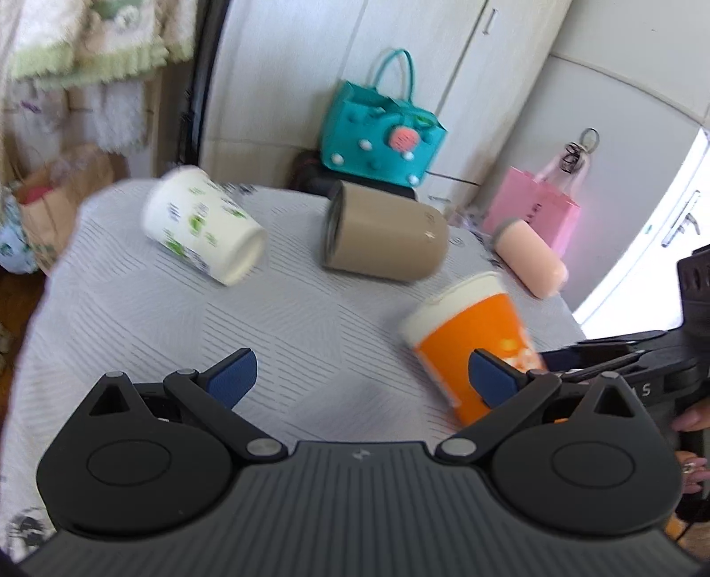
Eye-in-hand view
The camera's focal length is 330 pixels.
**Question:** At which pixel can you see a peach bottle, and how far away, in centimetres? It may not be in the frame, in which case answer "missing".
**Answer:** (530, 255), 39.5 cm

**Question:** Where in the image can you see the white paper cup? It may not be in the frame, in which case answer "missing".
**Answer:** (204, 231)

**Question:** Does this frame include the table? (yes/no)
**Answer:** yes

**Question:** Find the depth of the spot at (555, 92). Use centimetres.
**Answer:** about 91.8 cm

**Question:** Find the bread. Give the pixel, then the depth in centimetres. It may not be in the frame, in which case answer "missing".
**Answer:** missing

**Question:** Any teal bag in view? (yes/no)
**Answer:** yes

